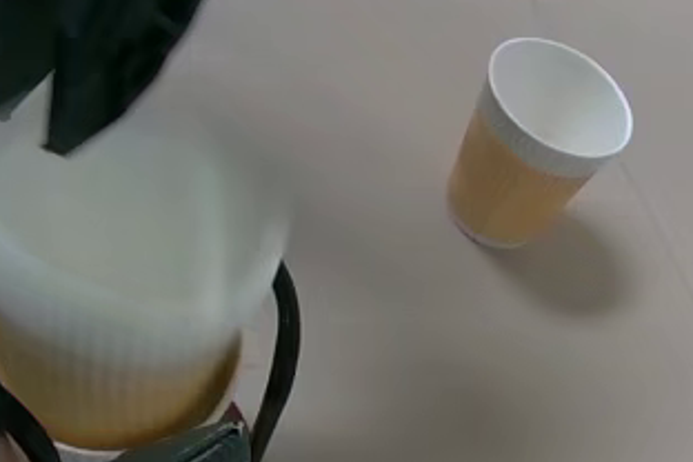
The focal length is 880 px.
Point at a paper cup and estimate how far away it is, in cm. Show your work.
Position in the image: (585, 114)
Endpoints: (508, 248), (576, 52)
Size in pixels = sqrt((576 - 508)^2 + (248 - 52)^2) = 207 px
Real size ≈ 10.0 cm
Distance from the camera = focal length * real size / size in pixels = 880 * 10.0 / 207 = 42.5 cm
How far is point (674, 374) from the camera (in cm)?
46.0
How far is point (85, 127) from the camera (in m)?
0.20
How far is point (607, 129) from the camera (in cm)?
41.7
